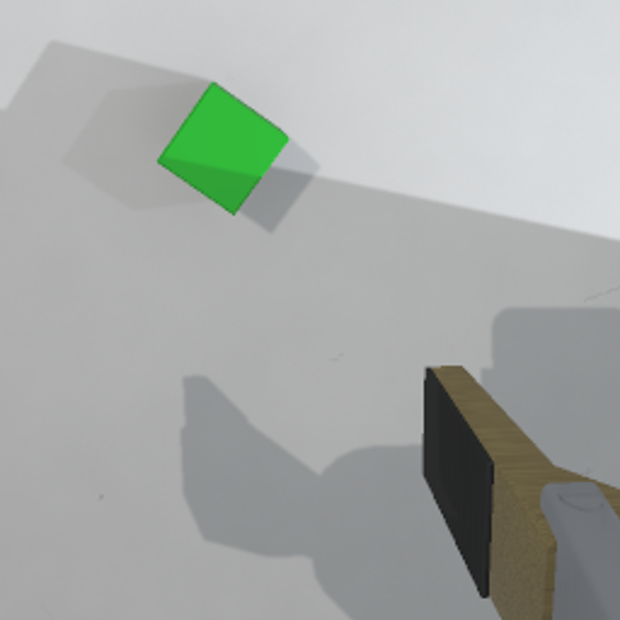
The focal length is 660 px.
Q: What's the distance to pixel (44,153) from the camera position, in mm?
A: 191 millimetres.
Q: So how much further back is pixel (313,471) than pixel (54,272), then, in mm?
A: 37 millimetres.
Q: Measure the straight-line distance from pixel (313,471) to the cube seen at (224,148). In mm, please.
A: 121 millimetres.
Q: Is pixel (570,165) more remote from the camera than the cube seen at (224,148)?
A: Yes.
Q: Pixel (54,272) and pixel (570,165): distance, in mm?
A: 167 millimetres.
